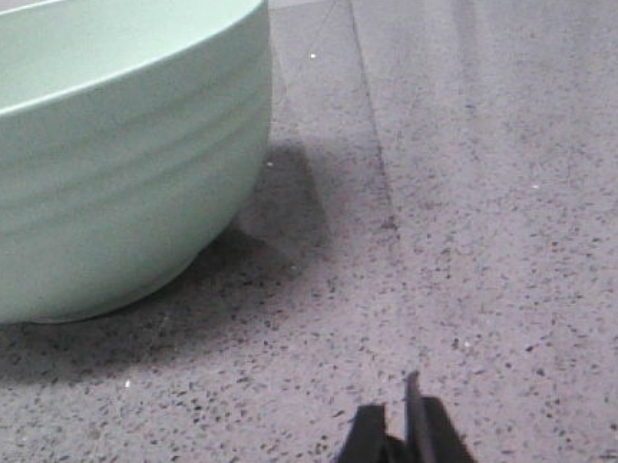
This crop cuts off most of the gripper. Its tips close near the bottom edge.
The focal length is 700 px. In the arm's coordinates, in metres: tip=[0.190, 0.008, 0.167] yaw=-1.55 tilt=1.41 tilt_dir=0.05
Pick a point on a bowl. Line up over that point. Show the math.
Bowl: pixel (78, 136)
Going straight down, the gripper lands: below the picture
Offset right in the picture: about -0.087 m
Offset up in the picture: about 0.108 m
Picture right, in the arm's axes = (cos(yaw), sin(yaw)) = (cos(-1.55), sin(-1.55)) = (0.021, -1.000)
Picture up, in the arm's axes = (-sin(yaw), cos(yaw)) = (1.000, 0.021)
Move = offset right * picture right + offset up * picture up = -0.087 * (0.021, -1.000) + 0.108 * (1.000, 0.021) = (0.106, 0.089) m
Target = tip + move = (0.190, 0.008) + (0.106, 0.089) = (0.296, 0.097) m
Distance to move = sqrt(0.106^2 + 0.089^2) = 0.138 m
Lined up to begin with (within 0.02 m)? 0.138 >= 0.02, so no
